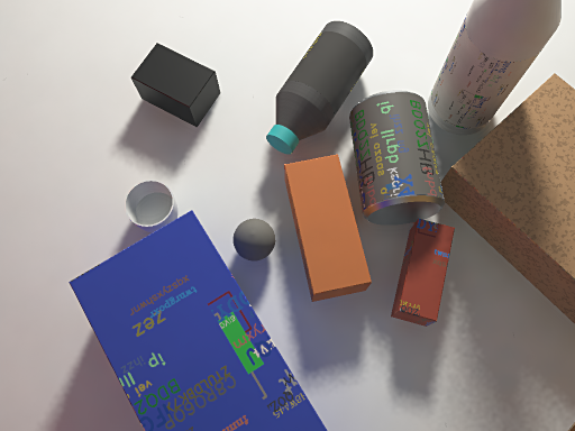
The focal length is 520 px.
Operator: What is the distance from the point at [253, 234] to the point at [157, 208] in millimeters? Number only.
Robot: 109
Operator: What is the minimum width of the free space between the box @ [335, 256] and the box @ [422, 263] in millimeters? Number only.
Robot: 28
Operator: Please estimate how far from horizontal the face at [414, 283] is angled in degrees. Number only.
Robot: 0
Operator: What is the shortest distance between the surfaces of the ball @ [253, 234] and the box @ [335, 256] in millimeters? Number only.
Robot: 22
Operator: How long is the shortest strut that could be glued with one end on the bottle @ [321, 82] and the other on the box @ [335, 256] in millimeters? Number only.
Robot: 16
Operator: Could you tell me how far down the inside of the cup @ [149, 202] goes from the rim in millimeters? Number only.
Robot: 26
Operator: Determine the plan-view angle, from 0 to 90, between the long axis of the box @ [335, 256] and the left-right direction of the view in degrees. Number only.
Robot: 78
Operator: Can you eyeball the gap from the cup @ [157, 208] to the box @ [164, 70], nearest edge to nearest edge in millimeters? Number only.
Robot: 78
